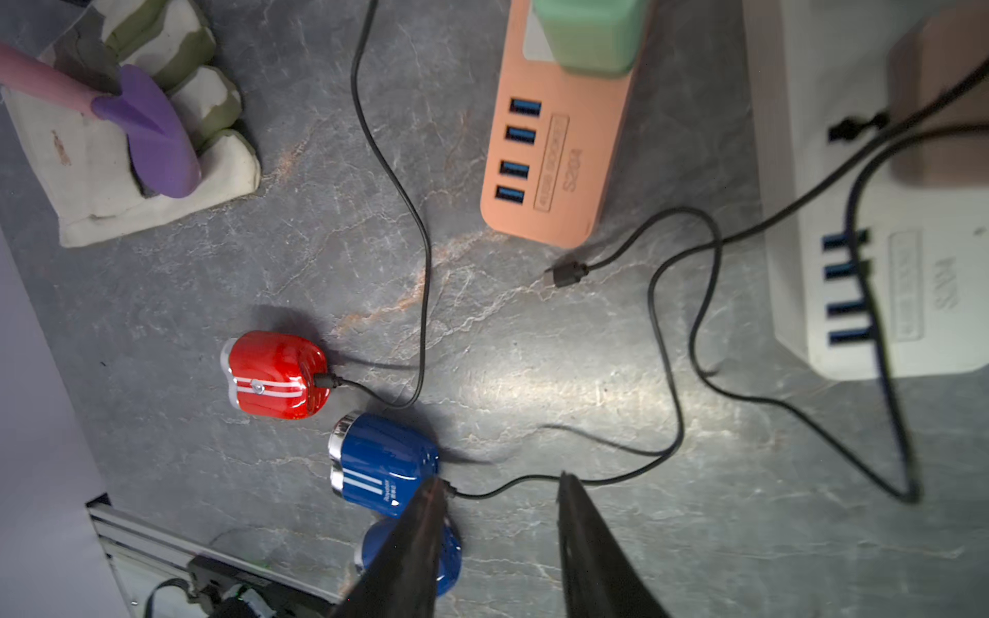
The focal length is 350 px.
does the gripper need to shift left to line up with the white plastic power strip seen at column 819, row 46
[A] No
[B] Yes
[A]
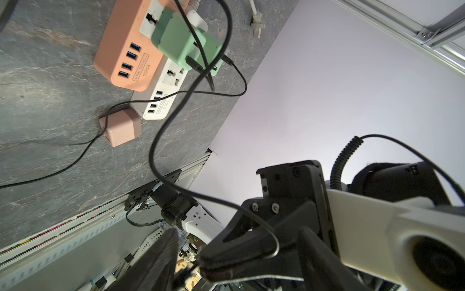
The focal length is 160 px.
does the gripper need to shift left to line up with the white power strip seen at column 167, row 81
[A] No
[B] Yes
[B]
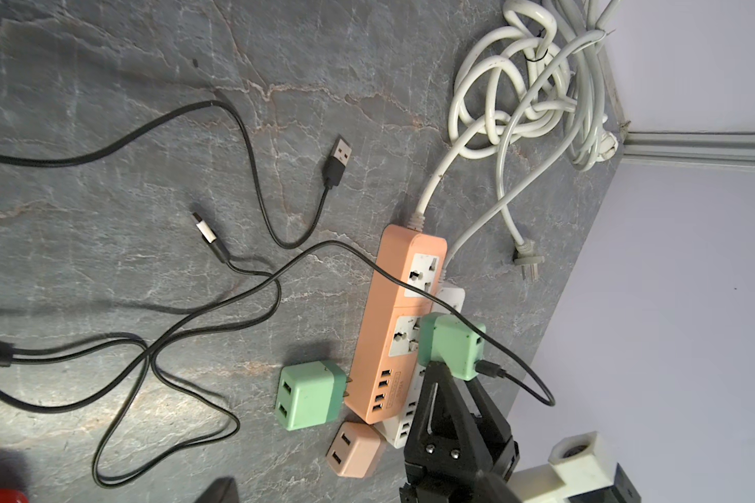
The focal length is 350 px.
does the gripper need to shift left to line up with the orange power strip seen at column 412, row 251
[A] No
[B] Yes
[A]
